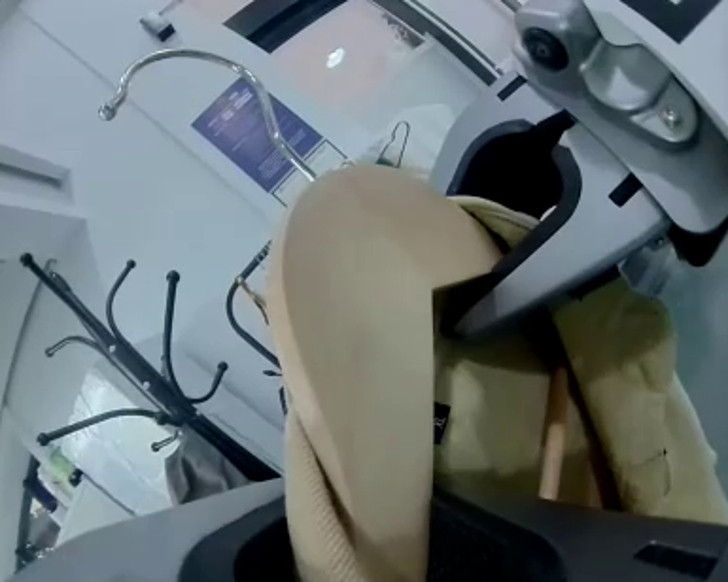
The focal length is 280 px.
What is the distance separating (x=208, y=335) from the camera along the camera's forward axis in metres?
1.030

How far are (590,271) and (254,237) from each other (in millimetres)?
1102

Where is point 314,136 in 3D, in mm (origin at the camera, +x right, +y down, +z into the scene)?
(-184, -596, 1043)

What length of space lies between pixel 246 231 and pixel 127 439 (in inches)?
31.92

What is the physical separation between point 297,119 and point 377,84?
44.0 cm

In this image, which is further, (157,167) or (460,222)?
(157,167)

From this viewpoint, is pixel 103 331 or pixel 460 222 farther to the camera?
pixel 103 331

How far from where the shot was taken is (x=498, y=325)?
111mm

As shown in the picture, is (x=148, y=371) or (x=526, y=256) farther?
(x=148, y=371)

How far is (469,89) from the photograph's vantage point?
137.8 centimetres

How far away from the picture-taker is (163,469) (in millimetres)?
613

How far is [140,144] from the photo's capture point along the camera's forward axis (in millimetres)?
973

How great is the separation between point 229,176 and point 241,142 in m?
0.141

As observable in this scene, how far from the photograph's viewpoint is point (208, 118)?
0.994 meters

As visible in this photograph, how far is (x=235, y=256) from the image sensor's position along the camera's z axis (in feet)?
3.426

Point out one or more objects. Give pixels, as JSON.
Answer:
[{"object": "small black tag", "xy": [445, 418]}]

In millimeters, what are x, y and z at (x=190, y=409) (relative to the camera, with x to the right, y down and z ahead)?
(-308, 201, 426)

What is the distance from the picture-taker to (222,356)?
3.378 feet
